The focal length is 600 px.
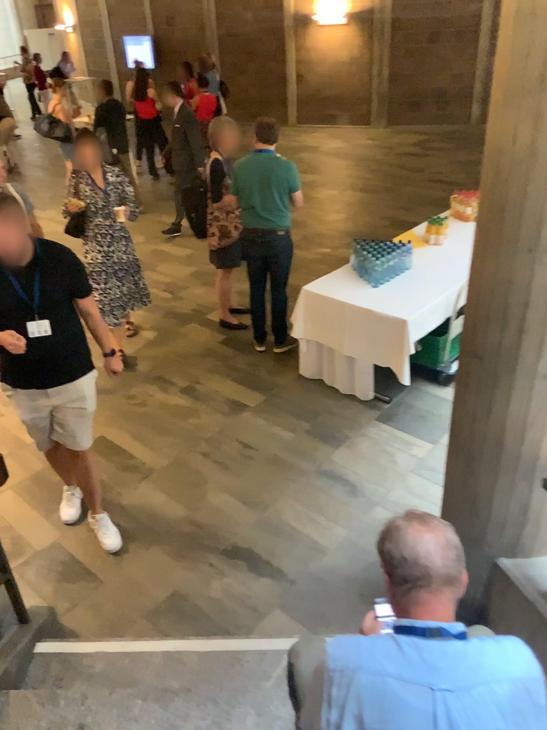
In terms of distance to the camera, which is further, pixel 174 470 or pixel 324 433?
pixel 324 433

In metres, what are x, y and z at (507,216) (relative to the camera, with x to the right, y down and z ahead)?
(0.71, -0.42, 1.82)

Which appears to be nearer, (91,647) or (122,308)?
(91,647)

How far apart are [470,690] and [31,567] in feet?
8.38

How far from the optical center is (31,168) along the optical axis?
4219 millimetres

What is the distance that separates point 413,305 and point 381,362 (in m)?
0.43

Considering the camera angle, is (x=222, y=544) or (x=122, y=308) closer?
(x=222, y=544)

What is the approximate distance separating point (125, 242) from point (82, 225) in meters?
0.34

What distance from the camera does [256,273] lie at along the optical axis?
4711 millimetres

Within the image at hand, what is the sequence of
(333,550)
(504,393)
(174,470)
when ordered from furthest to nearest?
1. (174,470)
2. (333,550)
3. (504,393)

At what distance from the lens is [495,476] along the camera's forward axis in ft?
7.39

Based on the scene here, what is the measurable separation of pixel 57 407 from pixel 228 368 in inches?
77.7

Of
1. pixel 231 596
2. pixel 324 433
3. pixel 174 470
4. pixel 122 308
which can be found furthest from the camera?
pixel 122 308

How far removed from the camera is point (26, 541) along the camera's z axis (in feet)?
10.8

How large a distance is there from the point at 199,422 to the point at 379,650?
2.97 meters

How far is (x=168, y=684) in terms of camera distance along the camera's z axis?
232 centimetres

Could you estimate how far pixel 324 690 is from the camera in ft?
4.36

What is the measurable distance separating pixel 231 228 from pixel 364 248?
1.07 meters

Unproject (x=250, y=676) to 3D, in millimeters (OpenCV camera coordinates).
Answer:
(-84, 1238, 2352)

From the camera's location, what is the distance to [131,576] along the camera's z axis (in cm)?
306

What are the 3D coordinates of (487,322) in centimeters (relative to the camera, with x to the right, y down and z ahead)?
(72, -12, 202)

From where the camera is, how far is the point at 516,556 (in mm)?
2361

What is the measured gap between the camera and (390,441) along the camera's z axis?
12.7 ft
